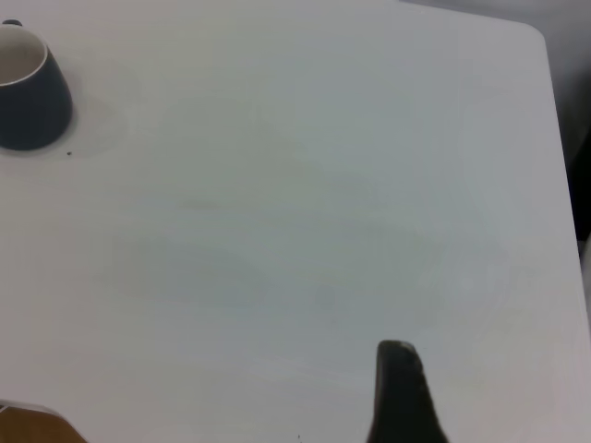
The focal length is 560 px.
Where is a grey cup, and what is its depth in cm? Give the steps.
Position in the image: (32, 111)
Opposite edges: (36, 35), (36, 149)
Apparent span = 149 - 35 = 114 px
Real span ≈ 10.5 cm
Distance = focal length · real span / apparent span = 560 · 10.5 / 114 = 51.6 cm
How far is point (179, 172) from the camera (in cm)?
55.0
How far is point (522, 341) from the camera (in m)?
0.500
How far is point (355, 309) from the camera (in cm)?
49.9
